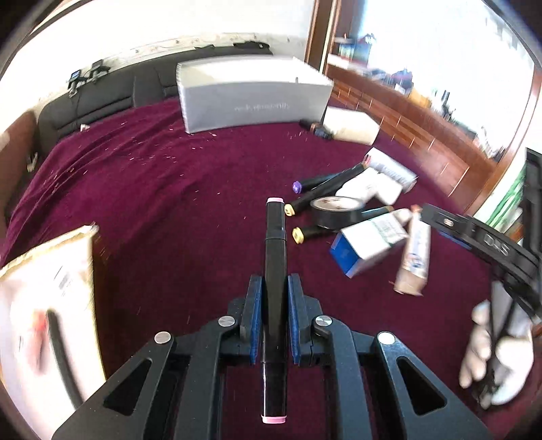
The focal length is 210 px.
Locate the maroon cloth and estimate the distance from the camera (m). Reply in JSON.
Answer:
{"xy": [162, 203], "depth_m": 0.222}

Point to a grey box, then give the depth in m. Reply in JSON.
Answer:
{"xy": [250, 99], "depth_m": 0.308}

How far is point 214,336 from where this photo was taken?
67 millimetres

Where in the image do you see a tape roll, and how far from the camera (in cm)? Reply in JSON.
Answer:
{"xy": [335, 211], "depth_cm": 19.6}

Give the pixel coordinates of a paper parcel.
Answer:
(50, 287)

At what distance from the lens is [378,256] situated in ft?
0.610

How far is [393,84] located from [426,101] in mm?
250

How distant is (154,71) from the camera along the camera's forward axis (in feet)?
2.732

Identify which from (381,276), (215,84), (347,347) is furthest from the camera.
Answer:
(215,84)

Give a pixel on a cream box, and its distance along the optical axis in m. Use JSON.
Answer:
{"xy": [352, 127], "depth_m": 0.358}

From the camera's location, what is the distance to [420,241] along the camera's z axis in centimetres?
21.1

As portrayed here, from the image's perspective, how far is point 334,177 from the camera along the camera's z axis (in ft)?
0.837

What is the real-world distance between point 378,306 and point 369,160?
24.9 cm

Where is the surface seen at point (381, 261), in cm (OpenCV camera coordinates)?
(12.3, 3.6, 20.8)

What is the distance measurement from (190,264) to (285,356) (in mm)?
128

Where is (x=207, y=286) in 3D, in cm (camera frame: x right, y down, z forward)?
(-5.6, 5.0, 17.2)

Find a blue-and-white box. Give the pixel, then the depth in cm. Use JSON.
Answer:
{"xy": [368, 243], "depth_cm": 18.0}

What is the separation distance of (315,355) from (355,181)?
22.1cm

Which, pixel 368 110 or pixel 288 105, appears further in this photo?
pixel 368 110

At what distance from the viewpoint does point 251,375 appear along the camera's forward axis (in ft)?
0.427

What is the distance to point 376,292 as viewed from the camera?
184 millimetres

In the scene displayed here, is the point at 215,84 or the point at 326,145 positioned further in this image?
the point at 326,145

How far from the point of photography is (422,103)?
1.981ft
